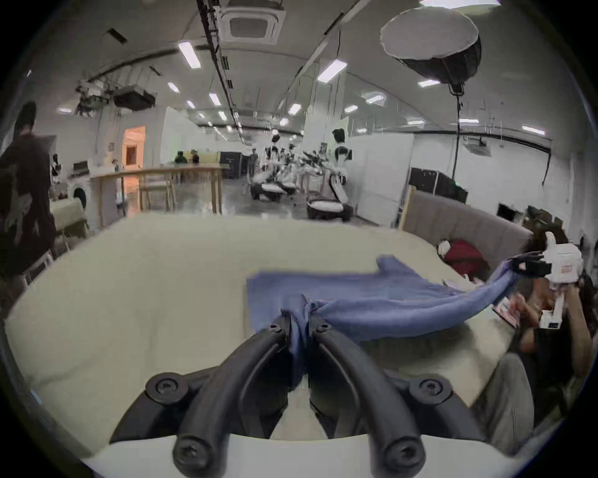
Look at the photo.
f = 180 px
Q: Along the viewing direction, how far away is the point at (203, 313)?
A: 31.5 cm
Q: The point at (316, 231) closer than 60 cm to the lens?
A: no
Q: Identify the one closer to the camera: the point at (187, 311) or the point at (194, 354).
A: the point at (194, 354)
Q: I want to know how far the point at (416, 205) is from the camera.
A: 113.3 cm
Q: Camera distance of the point at (269, 211)?
A: 309.5 cm
Q: Guess how far the point at (173, 138) is from the lens.
A: 495.7 cm
Q: Q: distance between the point at (173, 138) and the point at (269, 211)?
A: 579.8 cm
